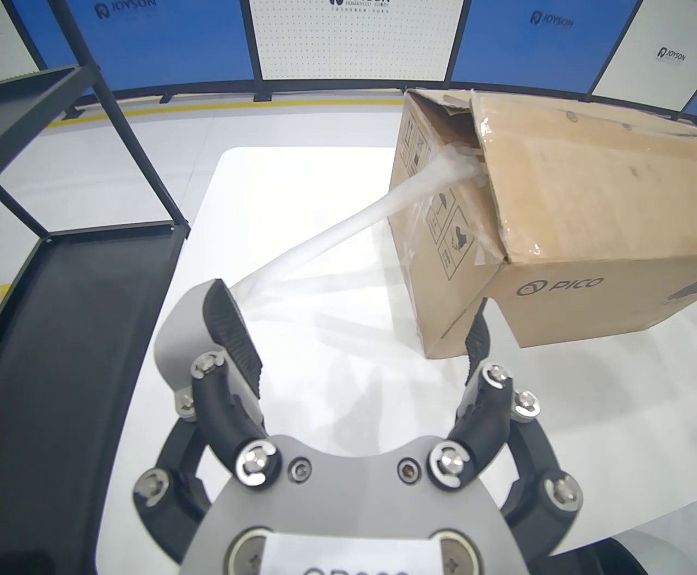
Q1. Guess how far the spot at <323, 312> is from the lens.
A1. approximately 30.1 cm

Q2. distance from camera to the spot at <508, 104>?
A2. approximately 16.8 cm

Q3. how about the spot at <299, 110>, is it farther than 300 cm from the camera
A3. nope

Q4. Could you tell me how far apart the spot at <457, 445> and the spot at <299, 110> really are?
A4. approximately 228.0 cm

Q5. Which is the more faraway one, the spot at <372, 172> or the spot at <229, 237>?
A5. the spot at <372, 172>

